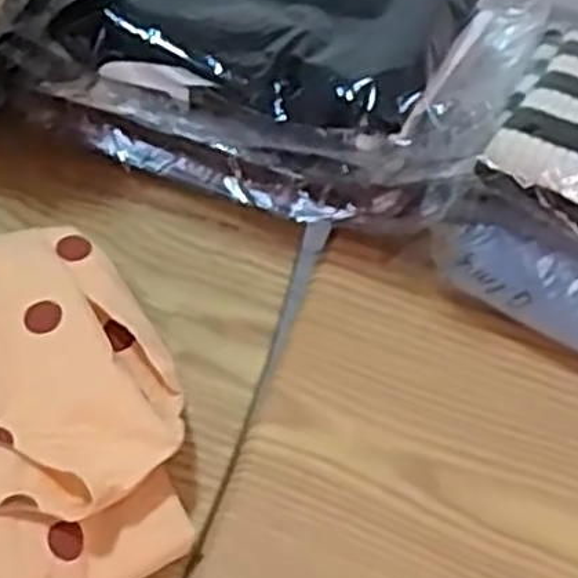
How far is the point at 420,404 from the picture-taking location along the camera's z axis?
530 millimetres

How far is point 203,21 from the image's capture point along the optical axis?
1.800 feet

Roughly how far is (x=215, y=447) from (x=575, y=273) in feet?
0.70

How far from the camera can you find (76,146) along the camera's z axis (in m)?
0.59

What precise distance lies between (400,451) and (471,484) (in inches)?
1.49

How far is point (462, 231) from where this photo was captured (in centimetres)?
54.1

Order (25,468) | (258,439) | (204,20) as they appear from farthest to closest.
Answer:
(204,20)
(258,439)
(25,468)

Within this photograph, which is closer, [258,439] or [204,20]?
[258,439]

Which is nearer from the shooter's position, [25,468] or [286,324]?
[25,468]

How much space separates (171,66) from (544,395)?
278 mm

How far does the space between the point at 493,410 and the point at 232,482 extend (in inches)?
5.93

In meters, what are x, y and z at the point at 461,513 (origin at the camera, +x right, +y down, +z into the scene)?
(0.085, 0.112, 0.496)

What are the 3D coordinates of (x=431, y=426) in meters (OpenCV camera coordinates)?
(0.074, 0.073, 0.522)

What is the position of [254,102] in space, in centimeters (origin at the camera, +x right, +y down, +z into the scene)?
(-2.0, -10.5, 53.4)

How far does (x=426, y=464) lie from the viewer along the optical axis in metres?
0.51

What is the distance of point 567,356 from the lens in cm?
57.1

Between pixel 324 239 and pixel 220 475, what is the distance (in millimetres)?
179

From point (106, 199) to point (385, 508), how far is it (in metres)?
0.25

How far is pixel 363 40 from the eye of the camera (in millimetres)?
545

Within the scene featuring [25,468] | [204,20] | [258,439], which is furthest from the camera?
[204,20]

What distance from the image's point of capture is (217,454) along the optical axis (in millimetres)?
494

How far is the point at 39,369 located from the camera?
0.45m

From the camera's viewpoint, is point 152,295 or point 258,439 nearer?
point 258,439
